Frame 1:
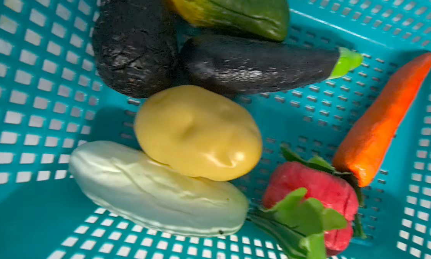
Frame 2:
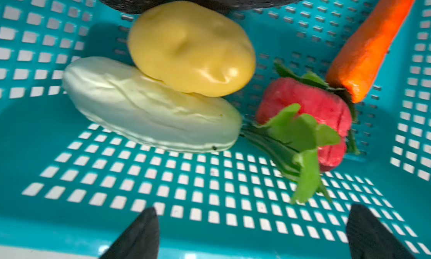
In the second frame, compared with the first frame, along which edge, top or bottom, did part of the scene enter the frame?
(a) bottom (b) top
(a) bottom
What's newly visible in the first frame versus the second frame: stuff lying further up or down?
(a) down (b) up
(b) up
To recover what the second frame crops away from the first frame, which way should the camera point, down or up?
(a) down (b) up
(b) up
